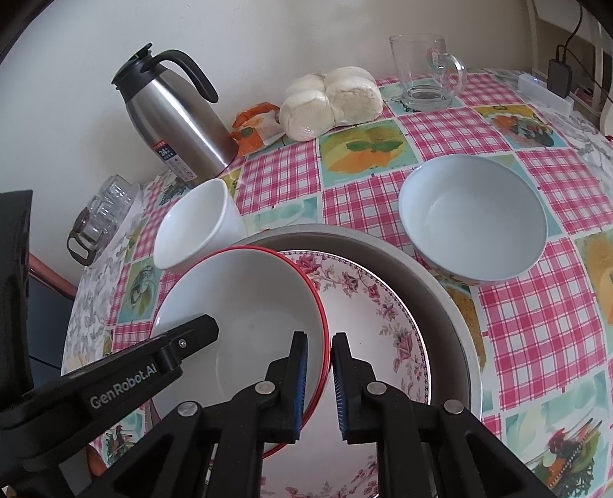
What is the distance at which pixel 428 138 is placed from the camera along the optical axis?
26.6cm

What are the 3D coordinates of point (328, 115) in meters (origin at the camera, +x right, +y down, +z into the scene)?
(0.028, -0.187, 0.315)

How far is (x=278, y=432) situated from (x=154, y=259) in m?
0.246

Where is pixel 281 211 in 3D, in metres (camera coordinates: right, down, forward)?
(-0.029, -0.044, 0.292)

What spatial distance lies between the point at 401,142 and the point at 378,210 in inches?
4.42

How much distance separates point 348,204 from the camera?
0.257 meters

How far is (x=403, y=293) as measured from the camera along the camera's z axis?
135 mm

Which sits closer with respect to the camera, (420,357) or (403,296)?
(420,357)

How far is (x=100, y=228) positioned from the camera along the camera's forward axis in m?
0.478

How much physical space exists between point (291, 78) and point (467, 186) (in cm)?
44.5

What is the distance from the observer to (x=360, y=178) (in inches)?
10.71

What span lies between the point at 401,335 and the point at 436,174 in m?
0.132

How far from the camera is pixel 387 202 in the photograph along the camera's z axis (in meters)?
0.241

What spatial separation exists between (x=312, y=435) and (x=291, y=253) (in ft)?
0.401

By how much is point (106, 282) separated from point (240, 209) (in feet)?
1.234

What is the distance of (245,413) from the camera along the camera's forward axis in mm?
60

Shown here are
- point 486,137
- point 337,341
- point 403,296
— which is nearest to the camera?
point 337,341

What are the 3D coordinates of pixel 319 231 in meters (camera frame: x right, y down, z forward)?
(0.009, -0.012, 0.172)

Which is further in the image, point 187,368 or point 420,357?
point 187,368

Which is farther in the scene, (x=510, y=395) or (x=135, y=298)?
(x=135, y=298)

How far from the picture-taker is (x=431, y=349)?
0.114 m

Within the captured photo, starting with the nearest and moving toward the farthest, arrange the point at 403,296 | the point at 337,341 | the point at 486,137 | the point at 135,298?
the point at 337,341, the point at 403,296, the point at 486,137, the point at 135,298

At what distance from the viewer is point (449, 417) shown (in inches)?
2.10
